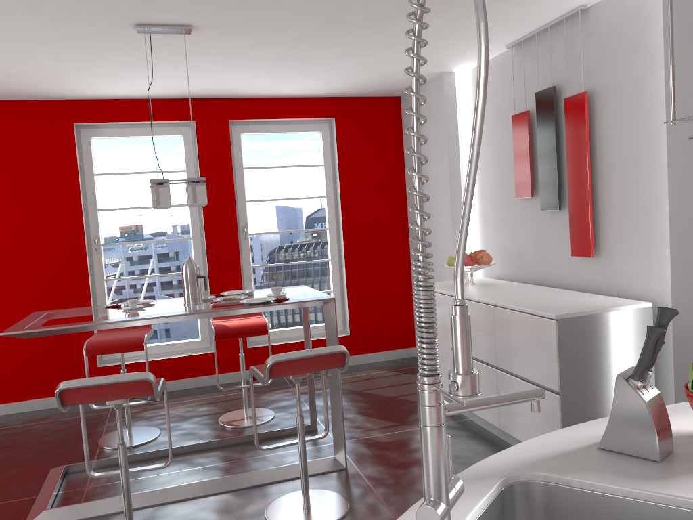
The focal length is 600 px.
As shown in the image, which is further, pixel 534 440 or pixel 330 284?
pixel 330 284

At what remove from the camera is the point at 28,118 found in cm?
498

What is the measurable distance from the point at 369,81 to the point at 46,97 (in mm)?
2696

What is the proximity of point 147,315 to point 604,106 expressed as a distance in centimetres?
287

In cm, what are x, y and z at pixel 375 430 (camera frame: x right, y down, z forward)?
(19, 115, 406)

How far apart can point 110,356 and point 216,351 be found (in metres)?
0.93

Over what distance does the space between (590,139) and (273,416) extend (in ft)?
9.50

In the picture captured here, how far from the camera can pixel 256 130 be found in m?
5.63

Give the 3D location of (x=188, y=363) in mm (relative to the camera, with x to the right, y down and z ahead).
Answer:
(-1434, 937, 5448)

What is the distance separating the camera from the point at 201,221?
18.2 ft

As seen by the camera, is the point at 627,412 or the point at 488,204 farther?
the point at 488,204

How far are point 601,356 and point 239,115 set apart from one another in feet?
12.3

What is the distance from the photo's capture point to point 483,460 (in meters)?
1.35

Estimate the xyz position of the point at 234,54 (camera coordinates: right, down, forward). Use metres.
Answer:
(-0.76, -1.40, 4.08)

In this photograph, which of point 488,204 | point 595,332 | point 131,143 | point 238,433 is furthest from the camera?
point 131,143

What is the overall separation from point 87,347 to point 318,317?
7.87 feet

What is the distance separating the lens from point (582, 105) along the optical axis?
11.9ft

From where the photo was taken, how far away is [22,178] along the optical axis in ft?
16.4

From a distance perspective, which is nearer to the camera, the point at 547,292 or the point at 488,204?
the point at 547,292

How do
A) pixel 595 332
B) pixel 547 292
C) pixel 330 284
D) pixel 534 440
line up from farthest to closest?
pixel 330 284
pixel 547 292
pixel 595 332
pixel 534 440

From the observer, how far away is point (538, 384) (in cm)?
327

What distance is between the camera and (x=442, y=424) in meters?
0.93

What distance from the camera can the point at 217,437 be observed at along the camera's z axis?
413cm
